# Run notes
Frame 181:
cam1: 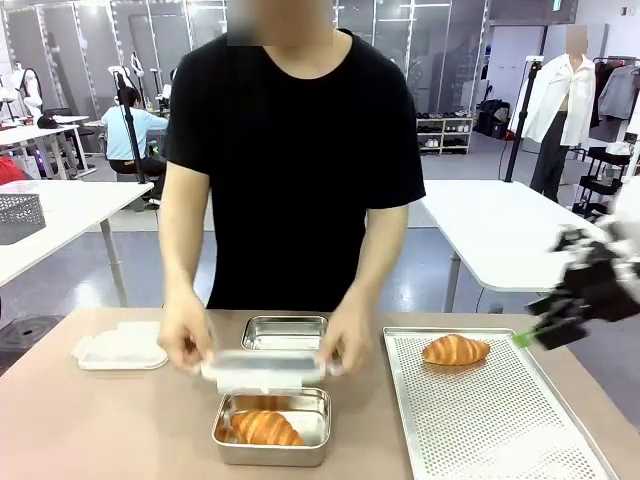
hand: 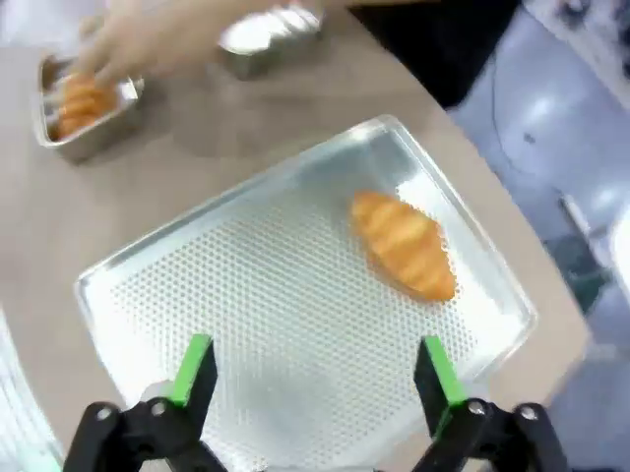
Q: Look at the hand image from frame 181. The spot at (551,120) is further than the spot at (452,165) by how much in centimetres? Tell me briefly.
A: Around 136.4 cm deeper.
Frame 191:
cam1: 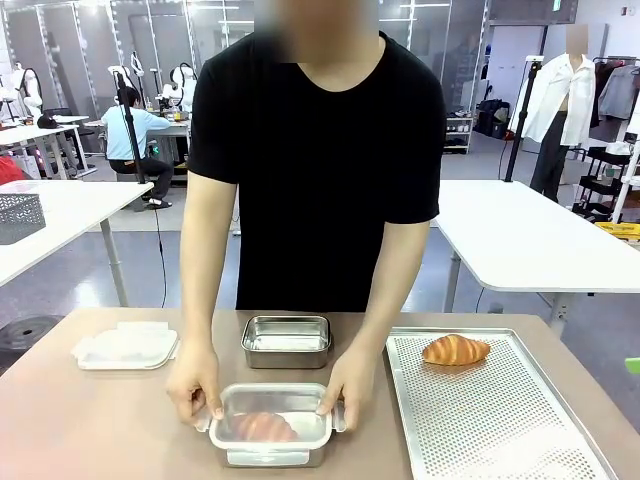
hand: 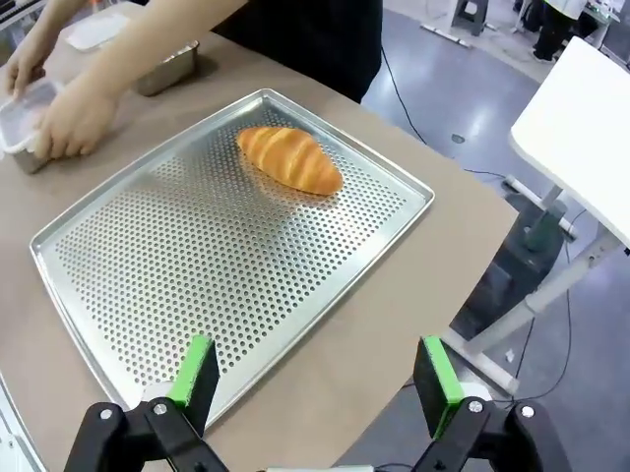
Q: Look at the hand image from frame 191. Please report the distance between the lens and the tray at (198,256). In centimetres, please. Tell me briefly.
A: Close to 35.6 cm.
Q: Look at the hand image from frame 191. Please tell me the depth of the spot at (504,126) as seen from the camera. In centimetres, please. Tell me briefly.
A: Roughly 203.0 cm from the viewpoint.
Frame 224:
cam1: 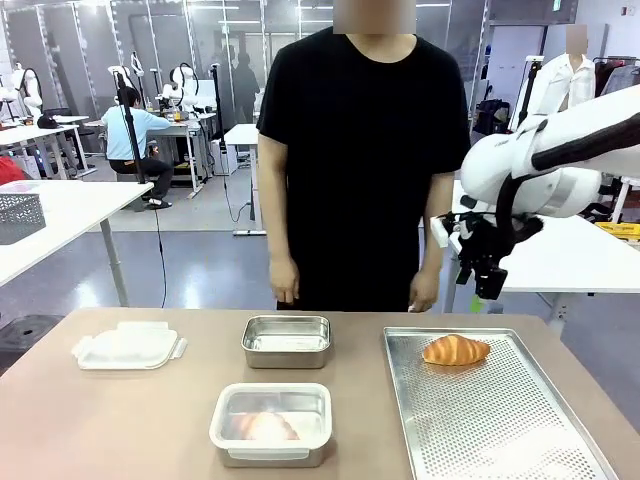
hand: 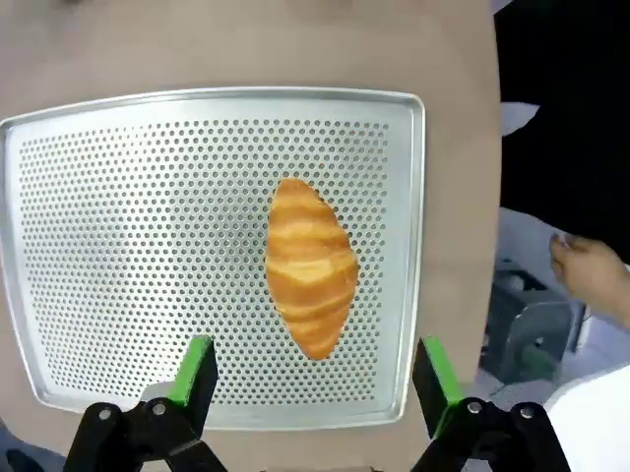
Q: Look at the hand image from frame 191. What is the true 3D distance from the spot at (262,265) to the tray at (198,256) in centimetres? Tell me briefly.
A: Looks like 6.8 cm.
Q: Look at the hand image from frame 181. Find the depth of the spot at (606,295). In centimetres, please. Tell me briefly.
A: Close to 141.1 cm.
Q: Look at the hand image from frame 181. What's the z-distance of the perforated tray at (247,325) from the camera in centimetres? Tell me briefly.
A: Around 33.0 cm.
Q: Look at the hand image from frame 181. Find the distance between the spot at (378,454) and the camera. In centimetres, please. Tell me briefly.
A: I'd estimate 29.5 cm.
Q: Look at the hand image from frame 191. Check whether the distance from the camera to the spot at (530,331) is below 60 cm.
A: Nope
